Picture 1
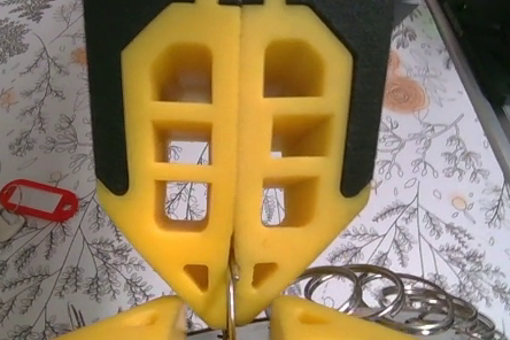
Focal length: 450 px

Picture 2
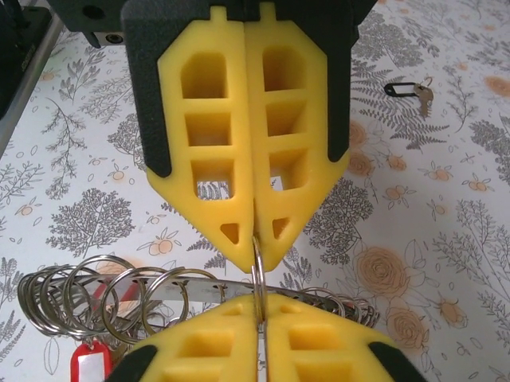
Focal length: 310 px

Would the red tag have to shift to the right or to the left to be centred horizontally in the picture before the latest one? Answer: right
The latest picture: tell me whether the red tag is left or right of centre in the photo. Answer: left
